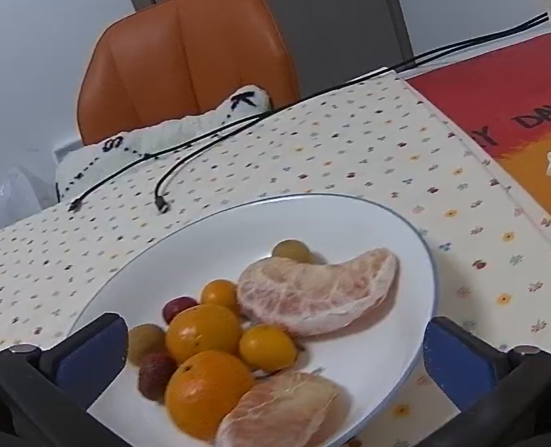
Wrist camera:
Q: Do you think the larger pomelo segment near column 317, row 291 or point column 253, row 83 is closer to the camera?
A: larger pomelo segment near column 317, row 291
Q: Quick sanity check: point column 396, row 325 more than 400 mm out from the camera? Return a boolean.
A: False
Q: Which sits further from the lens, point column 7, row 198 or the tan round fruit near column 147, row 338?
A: point column 7, row 198
